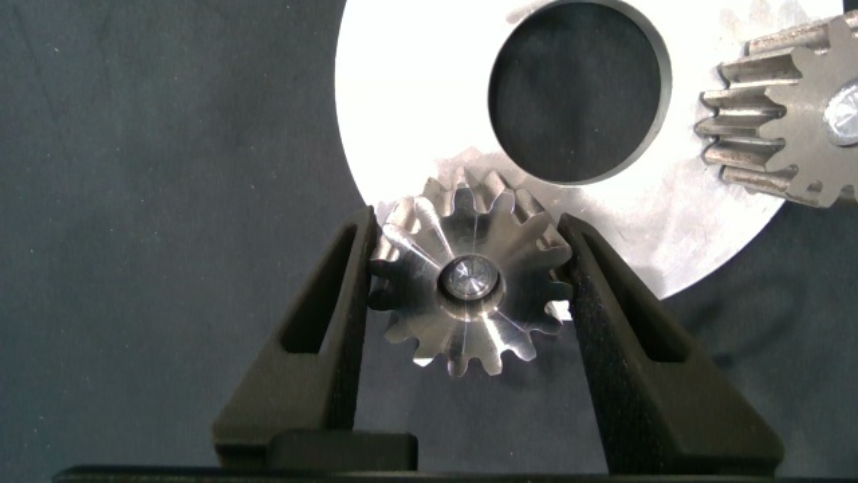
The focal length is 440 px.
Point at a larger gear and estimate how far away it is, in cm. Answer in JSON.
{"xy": [467, 298], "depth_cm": 10.8}
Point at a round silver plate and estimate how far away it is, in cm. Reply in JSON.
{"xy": [401, 109], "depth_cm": 12.6}
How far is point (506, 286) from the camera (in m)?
0.102
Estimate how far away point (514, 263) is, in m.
0.101
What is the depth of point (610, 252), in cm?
10.6
